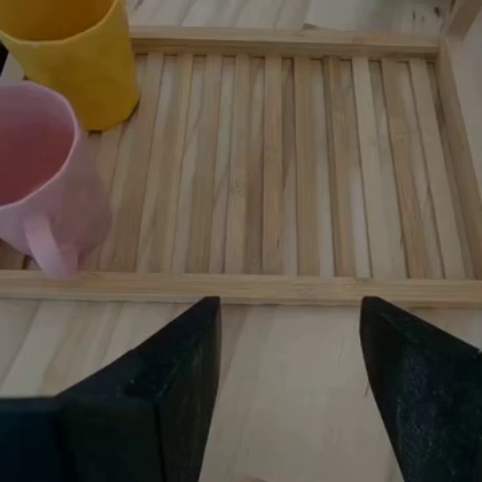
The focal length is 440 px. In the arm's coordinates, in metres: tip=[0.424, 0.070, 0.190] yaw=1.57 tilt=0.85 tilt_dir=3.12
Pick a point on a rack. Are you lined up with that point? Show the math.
Rack: pixel (283, 161)
Going straight down, the gripper lands at: (271, 418)
Gap right in the image: about 0.012 m
Gap up in the image: about 0.197 m
Image right, in the arm's axes = (cos(yaw), sin(yaw)) = (cos(1.57), sin(1.57)) = (0.001, 1.000)
Image up, in the arm's axes = (-sin(yaw), cos(yaw)) = (-1.000, 0.001)
Move = gap right * image right + gap up * image up = 0.012 * (0.001, 1.000) + 0.197 * (-1.000, 0.001) = (-0.197, 0.012) m
Target = tip + move = (0.424, 0.070) + (-0.197, 0.012) = (0.227, 0.082) m
Distance to move = sqrt((-0.197)^2 + 0.012^2) = 0.197 m
Lined up (within 0.02 m)? 0.197 >= 0.02, so no
